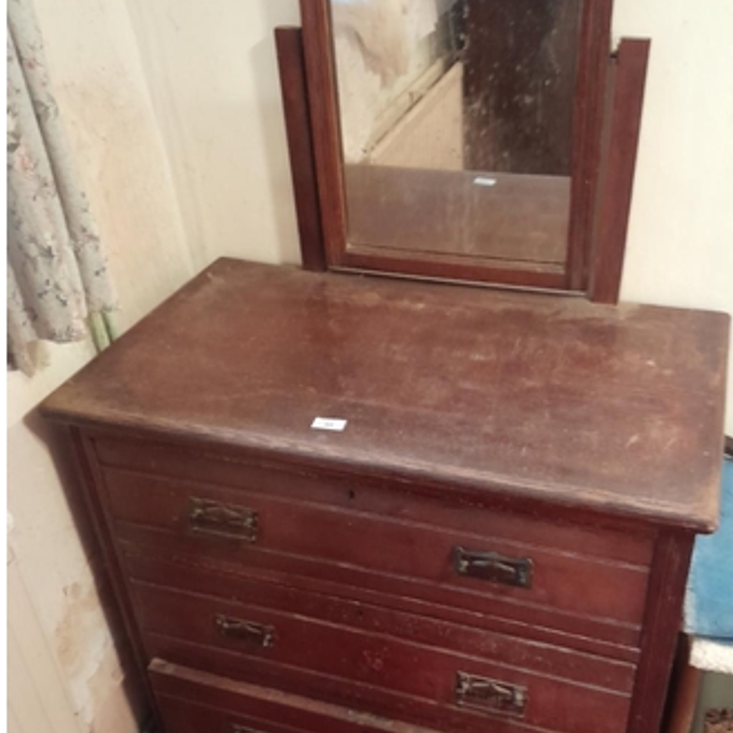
How much length does the middle drawer near (394, 664) have in centimeters? Answer: I'd put the middle drawer near (394, 664) at 73cm.
Tell me how far it is between the top drawer near (372, 532) and the rectangular mirror glass near (457, 70). Give it in centimeters. Answer: About 67cm.
The wooden chest top near (432, 387), length end to end in centimeters? Answer: close to 89cm
Please compute the straight-line distance between the middle drawer near (394, 664) and the wooden chest top near (432, 387). Give it in centimeters. Answer: I'd say 41cm.
Give me the depth of the middle drawer near (394, 664). Give it in centimeters. Answer: About 164cm.
